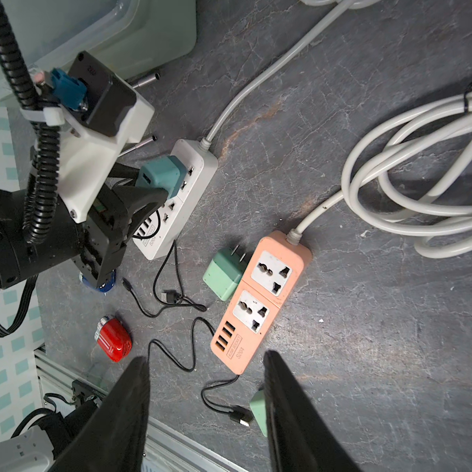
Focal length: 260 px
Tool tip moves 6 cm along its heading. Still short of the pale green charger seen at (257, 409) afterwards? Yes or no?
Yes
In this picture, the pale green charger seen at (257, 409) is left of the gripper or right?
Right
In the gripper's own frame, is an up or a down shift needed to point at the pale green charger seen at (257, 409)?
Down
